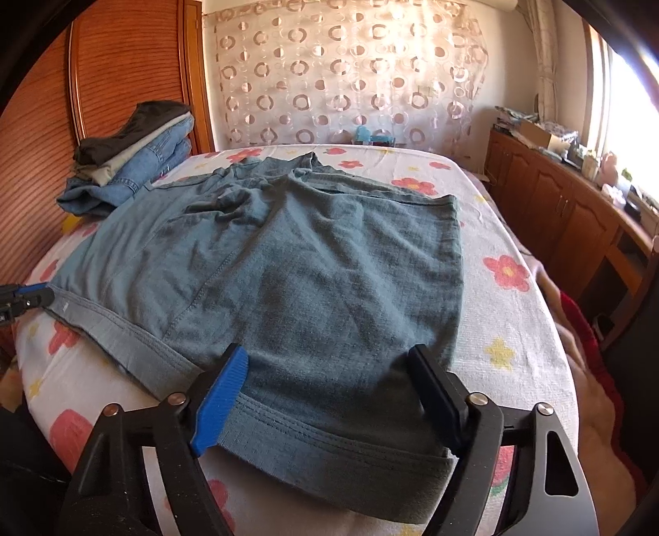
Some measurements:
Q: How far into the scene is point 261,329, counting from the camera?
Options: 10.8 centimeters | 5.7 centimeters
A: 10.8 centimeters
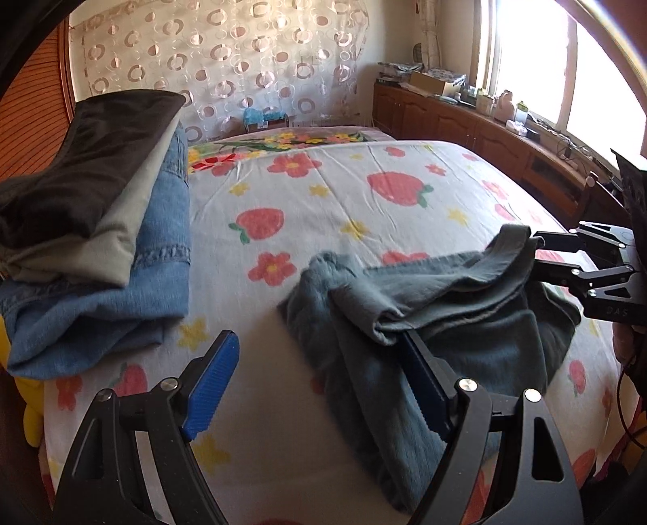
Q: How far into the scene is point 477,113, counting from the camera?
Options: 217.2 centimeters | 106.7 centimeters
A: 106.7 centimeters
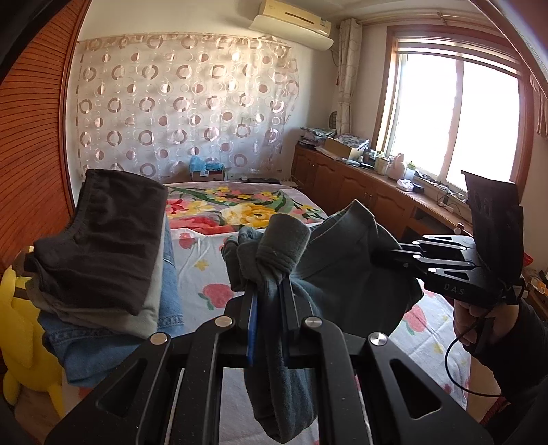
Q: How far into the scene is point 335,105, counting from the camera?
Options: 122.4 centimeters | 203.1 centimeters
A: 203.1 centimeters
